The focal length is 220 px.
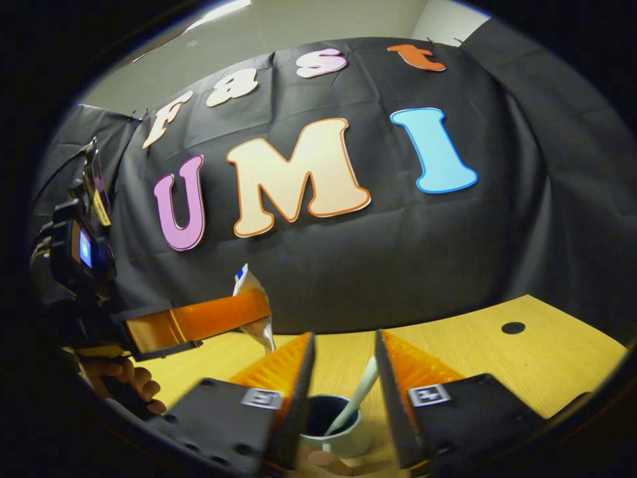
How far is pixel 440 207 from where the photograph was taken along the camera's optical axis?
1.468ft

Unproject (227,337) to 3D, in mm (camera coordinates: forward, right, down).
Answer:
(575, -304, 352)

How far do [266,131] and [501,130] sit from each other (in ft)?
2.399

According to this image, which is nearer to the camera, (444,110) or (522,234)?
(522,234)

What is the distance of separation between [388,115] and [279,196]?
407 mm

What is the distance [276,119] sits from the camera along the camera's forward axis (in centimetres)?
55.8

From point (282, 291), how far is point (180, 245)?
1.185ft

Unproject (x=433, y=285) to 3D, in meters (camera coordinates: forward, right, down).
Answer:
(0.450, 0.276, 0.129)

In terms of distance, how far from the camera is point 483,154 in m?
0.408

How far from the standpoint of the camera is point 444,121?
44.1 centimetres

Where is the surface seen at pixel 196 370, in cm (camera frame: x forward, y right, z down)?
(35.1, -30.9, 34.8)

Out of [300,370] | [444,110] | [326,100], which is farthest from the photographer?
[326,100]

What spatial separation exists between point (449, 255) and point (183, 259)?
2.483ft

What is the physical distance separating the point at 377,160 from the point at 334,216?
0.199 metres

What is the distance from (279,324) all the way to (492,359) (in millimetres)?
515

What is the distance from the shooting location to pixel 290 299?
0.530 m

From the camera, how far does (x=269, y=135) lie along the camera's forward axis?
1.826 feet

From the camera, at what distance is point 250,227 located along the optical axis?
54.0 cm

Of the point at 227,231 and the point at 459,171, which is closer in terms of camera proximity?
the point at 459,171

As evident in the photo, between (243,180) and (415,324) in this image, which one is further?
(243,180)

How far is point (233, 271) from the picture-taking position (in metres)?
0.551

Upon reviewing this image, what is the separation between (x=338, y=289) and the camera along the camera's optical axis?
511 millimetres

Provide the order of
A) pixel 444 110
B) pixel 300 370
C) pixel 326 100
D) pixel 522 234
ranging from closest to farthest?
pixel 300 370 < pixel 522 234 < pixel 444 110 < pixel 326 100
